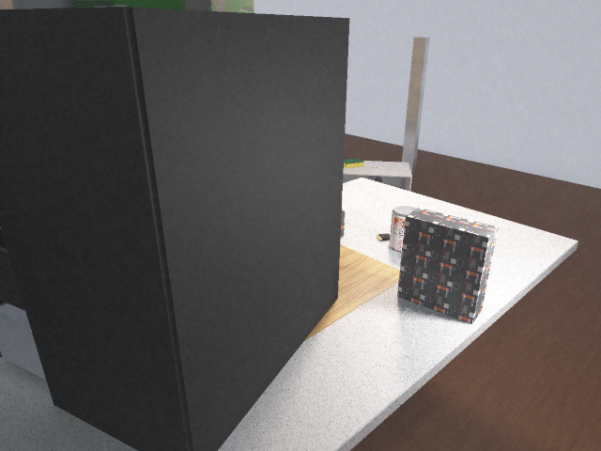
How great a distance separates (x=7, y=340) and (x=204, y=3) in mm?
656

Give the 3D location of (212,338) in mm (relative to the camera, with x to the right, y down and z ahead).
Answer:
(-113, 146, 571)

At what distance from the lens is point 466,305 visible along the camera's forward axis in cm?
90.5

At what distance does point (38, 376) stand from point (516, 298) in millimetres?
981

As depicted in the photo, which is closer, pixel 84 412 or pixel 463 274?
pixel 84 412

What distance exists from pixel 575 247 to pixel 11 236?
1.348 m

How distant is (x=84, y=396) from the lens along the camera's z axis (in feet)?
2.146

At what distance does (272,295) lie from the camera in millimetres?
702

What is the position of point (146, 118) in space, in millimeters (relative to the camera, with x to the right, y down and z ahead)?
(-142, -98, 407)

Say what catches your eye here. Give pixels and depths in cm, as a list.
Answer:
- box (446, 263): 90.2 cm

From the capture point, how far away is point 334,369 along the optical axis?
2.594 feet

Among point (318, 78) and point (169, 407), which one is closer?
point (169, 407)

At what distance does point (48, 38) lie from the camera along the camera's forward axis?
16.44 inches

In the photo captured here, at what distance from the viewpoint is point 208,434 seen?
0.606 meters

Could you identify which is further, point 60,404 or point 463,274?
point 463,274

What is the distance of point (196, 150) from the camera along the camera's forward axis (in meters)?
0.474

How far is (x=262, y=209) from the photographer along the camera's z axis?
62.3cm

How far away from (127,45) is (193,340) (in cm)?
33.2
